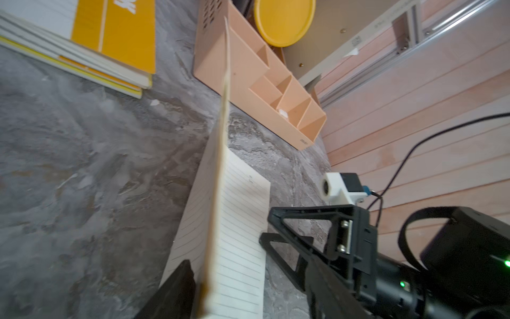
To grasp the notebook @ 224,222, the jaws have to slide left.
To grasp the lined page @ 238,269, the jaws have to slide left.
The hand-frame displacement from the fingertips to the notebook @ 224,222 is 33 mm left, 75 mm down and 106 mm forward.
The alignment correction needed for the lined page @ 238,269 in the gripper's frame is 15 mm left and 114 mm down.
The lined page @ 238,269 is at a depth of 213 mm.
